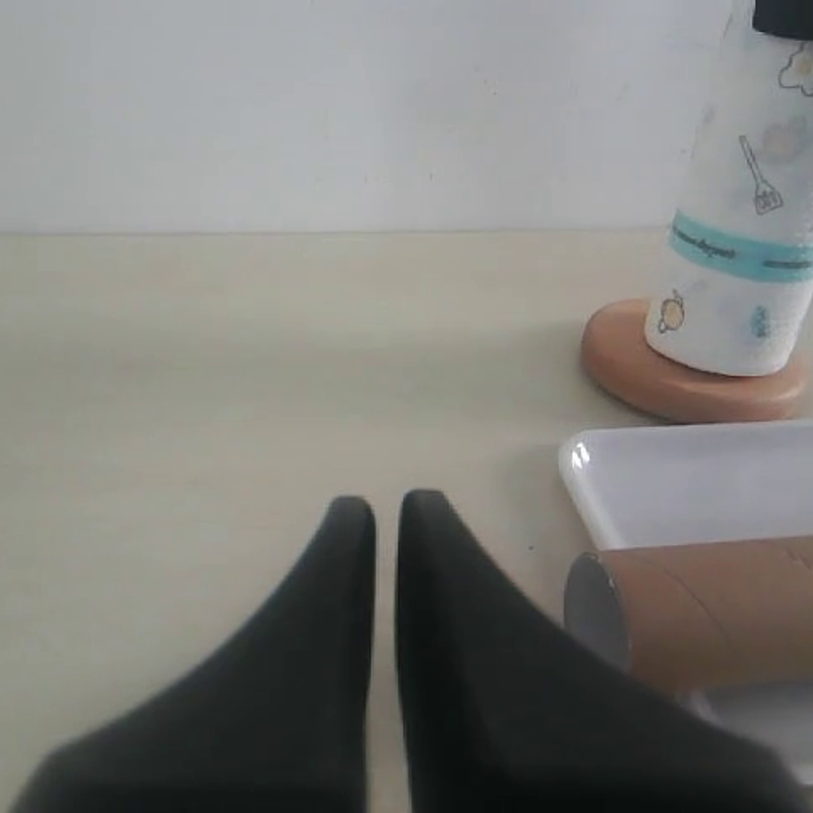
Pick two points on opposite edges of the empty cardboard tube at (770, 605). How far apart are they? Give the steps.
Physical size ≈ 4.9 cm
Edge pixels: (765, 541), (776, 681)
Size in the image = √((776 − 765)² + (681 − 541)²) = 140 px
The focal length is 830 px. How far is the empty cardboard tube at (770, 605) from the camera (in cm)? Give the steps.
Depth = focal length × physical size ÷ size in the image = 830 × 4.9 ÷ 140 = 29.1 cm
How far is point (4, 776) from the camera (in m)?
0.281
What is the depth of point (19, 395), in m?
0.469
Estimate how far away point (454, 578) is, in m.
0.090
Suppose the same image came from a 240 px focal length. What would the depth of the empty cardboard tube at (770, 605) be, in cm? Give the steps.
Depth = focal length × physical size ÷ size in the image = 240 × 4.9 ÷ 140 = 8.4 cm
